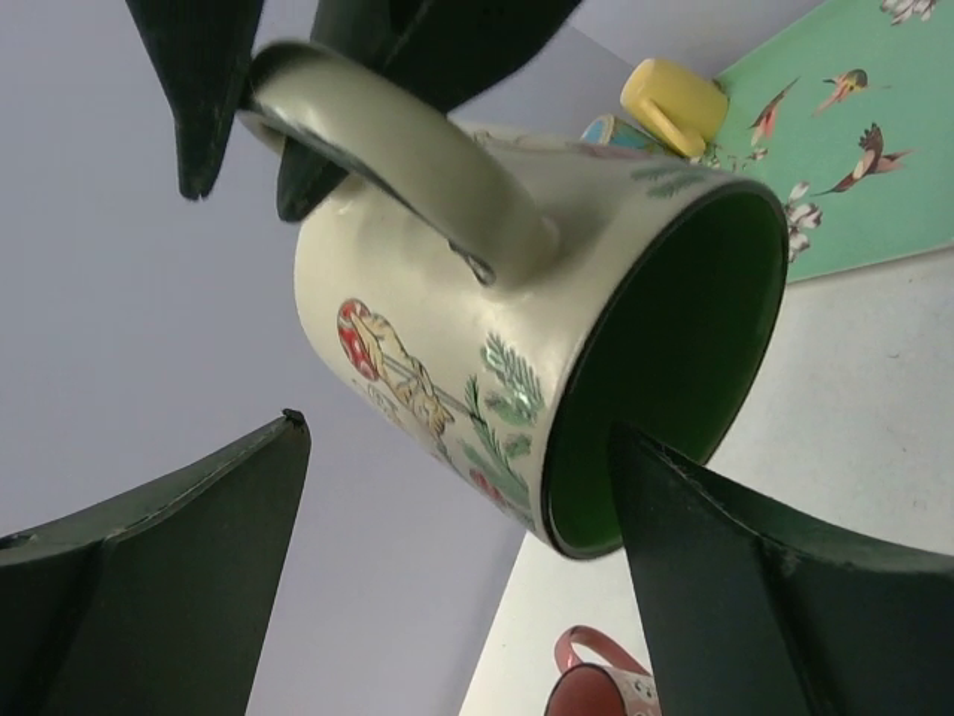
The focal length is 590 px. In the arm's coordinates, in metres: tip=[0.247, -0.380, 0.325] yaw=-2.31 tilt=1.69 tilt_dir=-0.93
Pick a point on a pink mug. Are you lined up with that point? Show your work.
Pink mug: pixel (617, 686)
Going straight down, the gripper lands at: (454, 432)
Gap right in the image ≈ -0.163 m (as if seen from straight overhead; perspective puts the point's pixel right of the landing spot)
Gap up in the image ≈ 0.042 m (as if seen from straight overhead; perspective puts the point's pixel below the landing spot)
Image right, in the arm's axes = (cos(yaw), sin(yaw)) = (cos(-2.31), sin(-2.31)) = (-0.674, -0.739)
Image up, in the arm's axes = (-sin(yaw), cos(yaw)) = (0.739, -0.674)
Move = gap right × image right + gap up × image up = -0.163 × (-0.674, -0.739) + 0.042 × (0.739, -0.674) = (0.141, 0.092) m
New position = tip + move = (0.247, -0.380) + (0.141, 0.092) = (0.388, -0.288) m
Length of the move = √(0.141² + 0.092²) = 0.168 m
Lined up (within 0.02 m)? 0.168 ≥ 0.02, so no
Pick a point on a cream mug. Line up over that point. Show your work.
Cream mug: pixel (517, 294)
Going straight down, the gripper lands at: (454, 432)
Gap right in the image ≈ 0.045 m
Gap up in the image ≈ -0.005 m (as if seen from straight overhead; perspective puts the point's pixel above the landing spot)
Image right, in the arm's axes = (cos(yaw), sin(yaw)) = (cos(-2.31), sin(-2.31)) = (-0.674, -0.739)
Image up, in the arm's axes = (-sin(yaw), cos(yaw)) = (0.739, -0.674)
Move = gap right × image right + gap up × image up = 0.045 × (-0.674, -0.739) + (-0.005) × (0.739, -0.674) = (-0.034, -0.030) m
New position = tip + move = (0.247, -0.380) + (-0.034, -0.030) = (0.213, -0.410) m
Length of the move = √((-0.034)² + (-0.030)²) = 0.045 m
Lined up before the move (within 0.02 m)? 0.045 ≥ 0.02, so no
